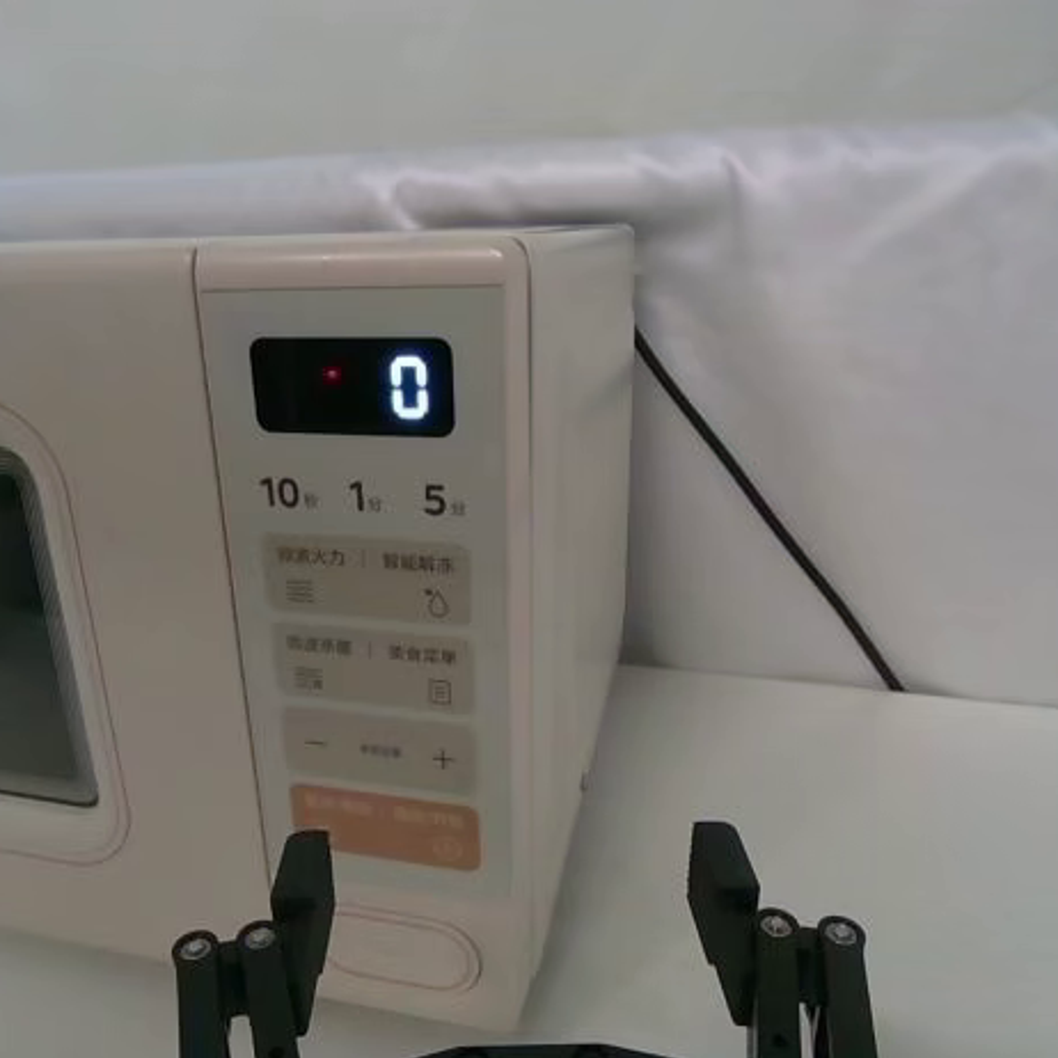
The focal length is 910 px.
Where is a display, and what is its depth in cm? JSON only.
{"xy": [411, 385], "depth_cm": 21.9}
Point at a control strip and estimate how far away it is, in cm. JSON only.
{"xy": [367, 608], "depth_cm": 24.3}
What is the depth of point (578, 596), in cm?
33.8
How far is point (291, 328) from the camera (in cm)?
22.1
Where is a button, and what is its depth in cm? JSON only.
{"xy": [401, 951], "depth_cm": 28.3}
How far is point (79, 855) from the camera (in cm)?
31.0
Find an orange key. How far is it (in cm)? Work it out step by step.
Pixel: (390, 830)
Opposite edges: (293, 812), (478, 840)
Apparent span = √((478 − 293)² + (840 − 812)²) = 187 px
Physical span ≈ 5.8 cm
Distance from the camera = focal length × physical span ÷ apparent span = 910 × 5.8 ÷ 187 = 28.2 cm
